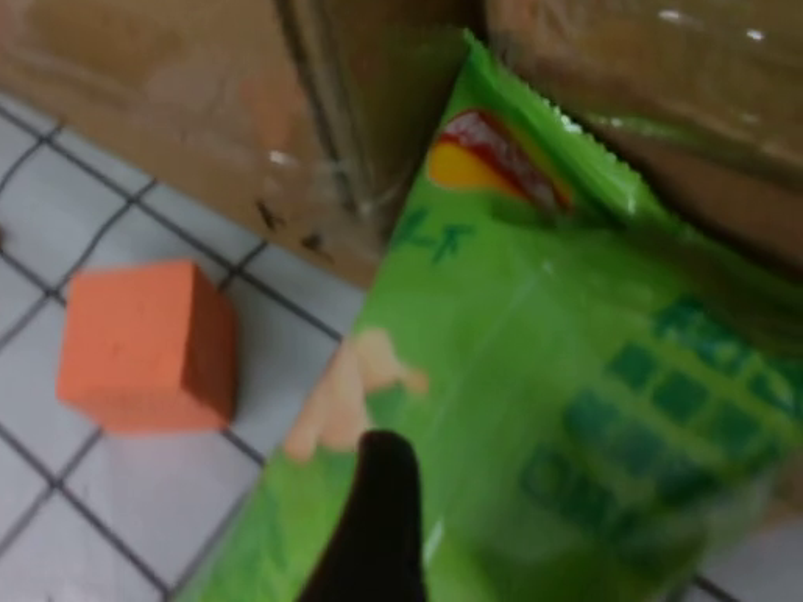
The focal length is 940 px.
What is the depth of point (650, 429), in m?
0.16
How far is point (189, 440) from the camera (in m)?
0.27
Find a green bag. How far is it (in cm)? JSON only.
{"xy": [552, 367], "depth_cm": 16.7}
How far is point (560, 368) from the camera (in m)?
0.17
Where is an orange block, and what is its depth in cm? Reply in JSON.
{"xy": [147, 348], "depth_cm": 24.2}
